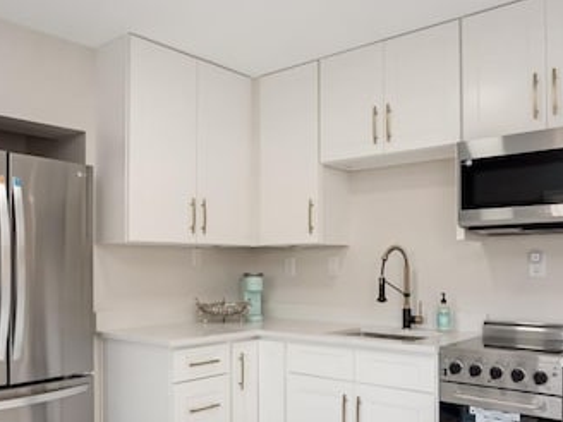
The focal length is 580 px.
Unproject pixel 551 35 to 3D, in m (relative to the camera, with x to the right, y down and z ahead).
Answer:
(1.18, -0.76, 2.62)

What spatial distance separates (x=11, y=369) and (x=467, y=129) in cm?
244

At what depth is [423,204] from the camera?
338 centimetres

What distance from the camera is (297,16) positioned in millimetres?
2930

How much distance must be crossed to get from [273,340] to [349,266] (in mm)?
783

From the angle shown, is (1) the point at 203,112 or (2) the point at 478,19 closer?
(2) the point at 478,19

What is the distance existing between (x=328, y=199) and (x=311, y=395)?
118 cm

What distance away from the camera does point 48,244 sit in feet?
9.17

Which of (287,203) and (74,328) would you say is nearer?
(74,328)

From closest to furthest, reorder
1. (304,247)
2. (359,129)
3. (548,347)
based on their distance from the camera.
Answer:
(548,347)
(359,129)
(304,247)

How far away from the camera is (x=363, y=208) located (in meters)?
3.64

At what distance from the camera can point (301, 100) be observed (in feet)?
11.7

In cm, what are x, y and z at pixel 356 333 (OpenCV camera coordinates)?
(41, 68, 313)

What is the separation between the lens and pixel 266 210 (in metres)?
3.67

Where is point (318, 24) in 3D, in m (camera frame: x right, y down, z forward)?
(0.19, -0.93, 3.03)

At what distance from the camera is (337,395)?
2856 mm

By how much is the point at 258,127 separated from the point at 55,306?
5.58 ft

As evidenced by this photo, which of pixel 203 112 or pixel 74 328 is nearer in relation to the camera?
pixel 74 328

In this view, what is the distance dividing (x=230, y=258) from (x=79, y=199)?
1.35 meters

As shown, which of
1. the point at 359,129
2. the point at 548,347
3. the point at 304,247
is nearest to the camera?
the point at 548,347

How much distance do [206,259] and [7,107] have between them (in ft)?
5.07

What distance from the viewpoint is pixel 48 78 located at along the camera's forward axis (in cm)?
310

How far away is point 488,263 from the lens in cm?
309
